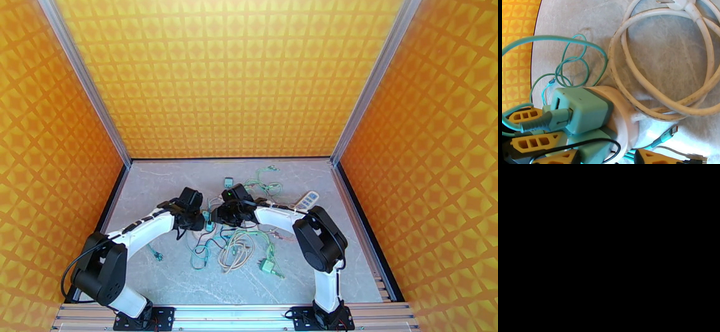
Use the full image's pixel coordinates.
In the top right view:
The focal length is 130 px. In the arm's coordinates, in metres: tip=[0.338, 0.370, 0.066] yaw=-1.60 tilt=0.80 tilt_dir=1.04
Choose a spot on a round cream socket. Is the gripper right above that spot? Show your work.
Round cream socket: at (622, 115)
Where the gripper would land: (632, 135)
Offset right in the picture ≈ -0.009 m
Offset up in the picture ≈ 0.022 m
Picture right, in the arm's axes = (cos(yaw), sin(yaw)) = (cos(-1.60), sin(-1.60)) = (-0.029, -1.000)
Picture up, in the arm's axes = (-sin(yaw), cos(yaw)) = (1.000, -0.029)
Move = offset right × picture right + offset up × picture up = -0.009 × (-0.029, -1.000) + 0.022 × (1.000, -0.029) = (0.022, 0.008) m
Goal = tip + move = (0.338, 0.370) + (0.022, 0.008) = (0.360, 0.378) m
Distance to move = √(0.022² + 0.008²) = 0.023 m
Lined up (within 0.02 m)? 0.023 ≥ 0.02, so no
